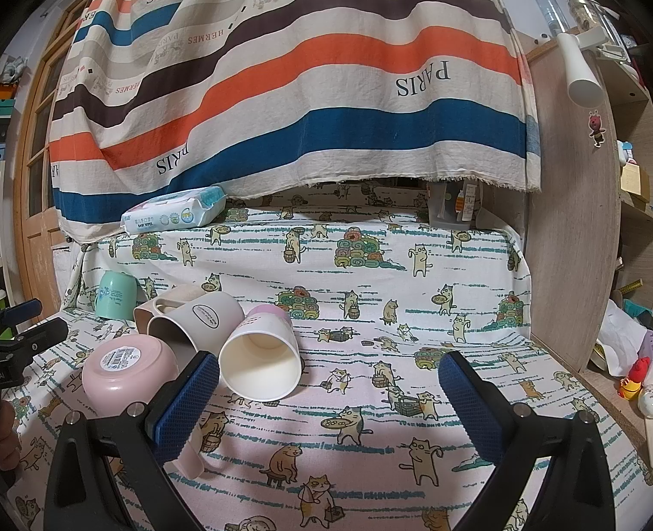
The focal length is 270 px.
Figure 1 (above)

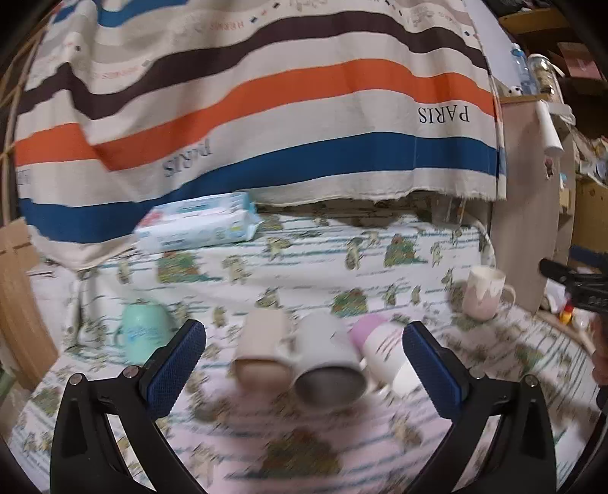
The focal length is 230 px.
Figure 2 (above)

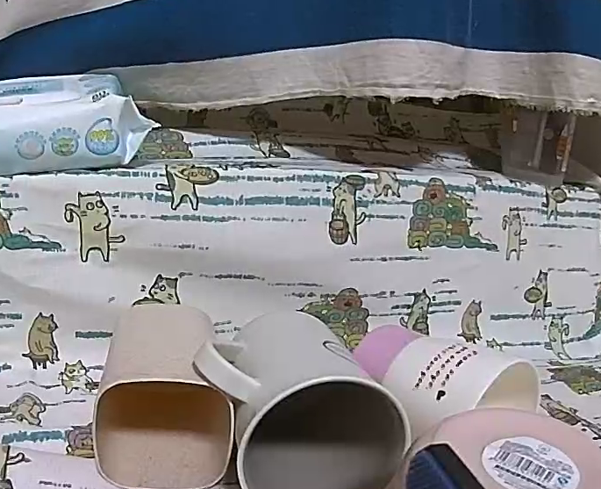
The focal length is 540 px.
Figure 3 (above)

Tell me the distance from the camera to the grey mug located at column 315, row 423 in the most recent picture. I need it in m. 0.311 meters
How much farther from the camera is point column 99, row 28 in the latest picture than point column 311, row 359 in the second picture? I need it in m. 0.187 meters
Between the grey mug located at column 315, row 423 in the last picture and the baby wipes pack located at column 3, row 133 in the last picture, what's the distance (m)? 0.276 meters
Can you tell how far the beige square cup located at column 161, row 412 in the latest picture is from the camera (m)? 0.300 meters
